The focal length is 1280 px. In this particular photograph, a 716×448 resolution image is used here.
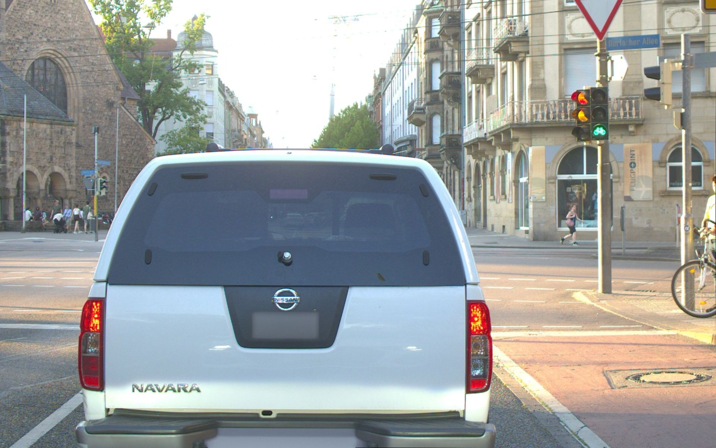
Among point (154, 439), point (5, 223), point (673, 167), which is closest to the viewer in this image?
point (154, 439)

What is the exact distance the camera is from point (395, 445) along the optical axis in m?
5.21

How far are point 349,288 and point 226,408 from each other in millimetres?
706

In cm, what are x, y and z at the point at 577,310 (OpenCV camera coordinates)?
(307, 124, 1765)

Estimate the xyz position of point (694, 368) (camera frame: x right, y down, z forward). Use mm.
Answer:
(2987, 1302, 11265)

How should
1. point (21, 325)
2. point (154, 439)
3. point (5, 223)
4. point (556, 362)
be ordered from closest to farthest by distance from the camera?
point (154, 439), point (556, 362), point (21, 325), point (5, 223)

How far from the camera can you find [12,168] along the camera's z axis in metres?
74.9

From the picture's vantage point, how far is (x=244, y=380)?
525 cm

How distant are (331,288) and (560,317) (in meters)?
11.5

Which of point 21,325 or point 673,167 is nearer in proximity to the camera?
point 21,325

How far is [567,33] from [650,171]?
640cm

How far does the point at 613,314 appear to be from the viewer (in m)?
16.7

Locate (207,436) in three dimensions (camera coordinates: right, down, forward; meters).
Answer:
(-0.61, 0.89, 5.27)

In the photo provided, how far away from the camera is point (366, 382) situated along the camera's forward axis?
5.24m

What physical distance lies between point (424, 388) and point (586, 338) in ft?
29.1

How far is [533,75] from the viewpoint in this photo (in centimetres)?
5488

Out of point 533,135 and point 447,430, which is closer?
point 447,430

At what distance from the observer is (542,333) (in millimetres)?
14436

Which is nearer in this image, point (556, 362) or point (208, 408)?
point (208, 408)

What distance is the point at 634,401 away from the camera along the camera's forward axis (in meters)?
9.77

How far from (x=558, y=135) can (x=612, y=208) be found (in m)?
3.63

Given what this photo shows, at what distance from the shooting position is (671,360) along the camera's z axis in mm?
11795

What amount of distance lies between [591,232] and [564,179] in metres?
2.36
